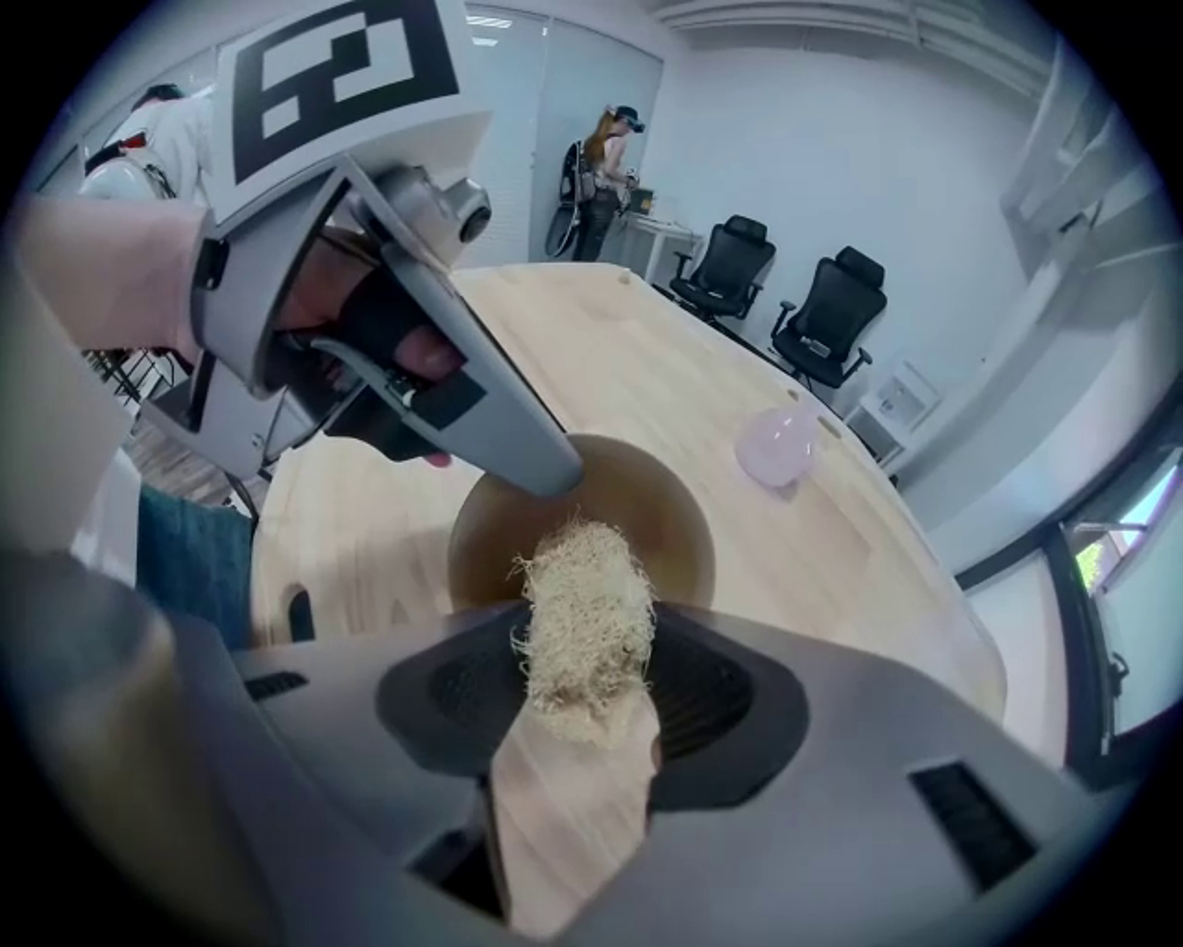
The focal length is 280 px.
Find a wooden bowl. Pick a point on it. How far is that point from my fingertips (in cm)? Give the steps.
Where the fingertips would meet: pixel (574, 599), depth ≈ 10.7 cm
Wooden bowl: pixel (631, 491), depth ≈ 12.9 cm
Forward = object depth - fingertip depth = 12.9 - 10.7 = 2.2 cm
Right of the fingertips ≈ 2.6 cm
Down from the fingertips ≈ -4.3 cm
Straight-line distance = √(forward² + right² + down²) = √(2.2² + 2.6² + (-4.3)²) = 5.5 cm
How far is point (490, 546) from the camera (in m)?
0.125
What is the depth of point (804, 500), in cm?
26.5
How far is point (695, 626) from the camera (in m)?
0.081
